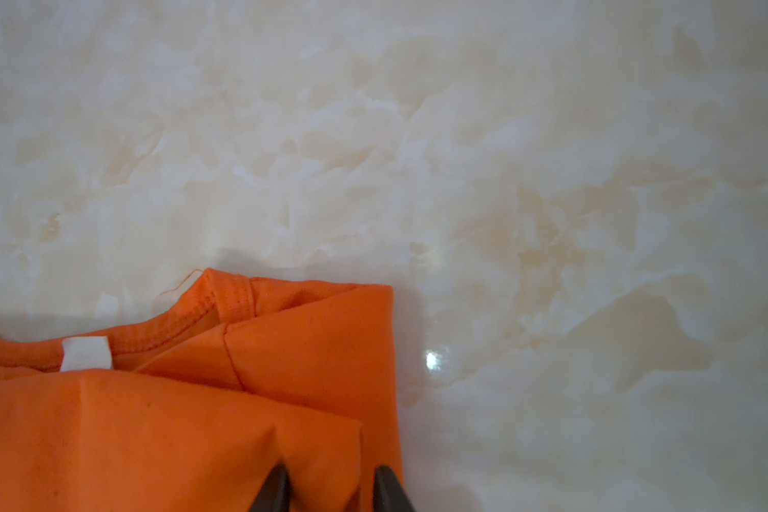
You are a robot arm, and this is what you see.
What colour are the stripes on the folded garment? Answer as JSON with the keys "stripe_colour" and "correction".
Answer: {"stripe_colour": null, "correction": "The garment has no stripes; the visible fabric is plain."}
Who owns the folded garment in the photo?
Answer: The photo can't show who owns the garment.
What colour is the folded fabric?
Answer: Bright orange
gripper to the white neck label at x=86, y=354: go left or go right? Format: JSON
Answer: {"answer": "left"}
